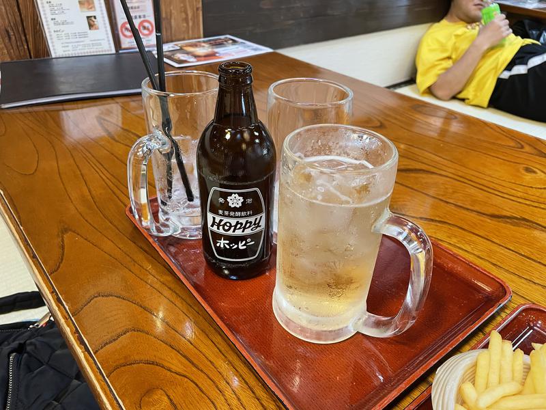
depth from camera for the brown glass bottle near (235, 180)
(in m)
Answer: About 0.523m
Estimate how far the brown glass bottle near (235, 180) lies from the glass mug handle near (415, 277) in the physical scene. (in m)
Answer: About 0.168m
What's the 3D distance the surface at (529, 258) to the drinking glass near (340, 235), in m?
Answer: About 0.257m
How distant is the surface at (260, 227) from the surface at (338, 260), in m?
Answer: About 0.093m
